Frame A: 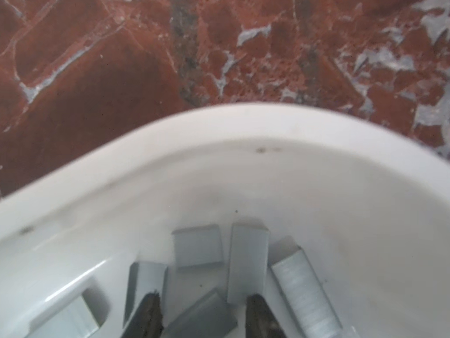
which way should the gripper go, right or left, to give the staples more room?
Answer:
Left.
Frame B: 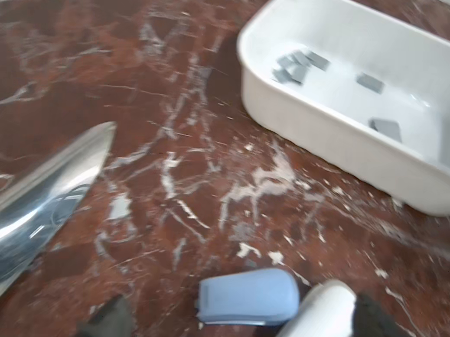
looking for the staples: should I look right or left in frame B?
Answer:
Right.
